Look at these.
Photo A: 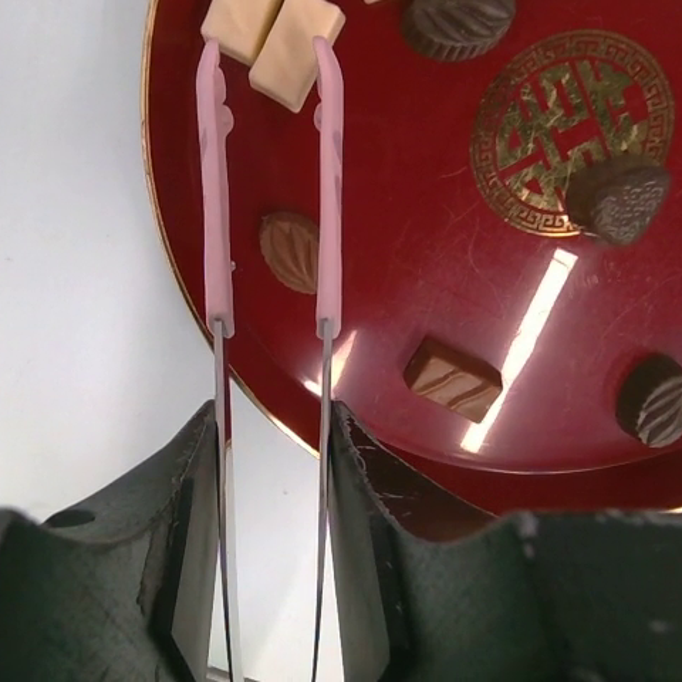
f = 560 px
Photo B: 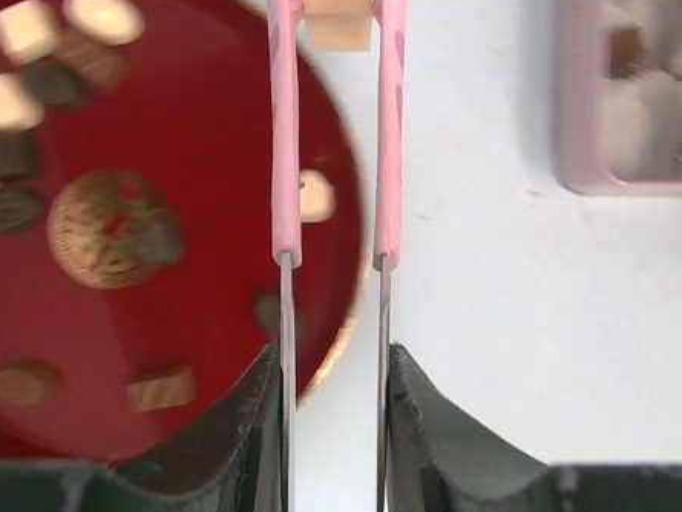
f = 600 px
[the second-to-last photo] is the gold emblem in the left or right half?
Right.
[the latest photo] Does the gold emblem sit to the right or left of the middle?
Left.
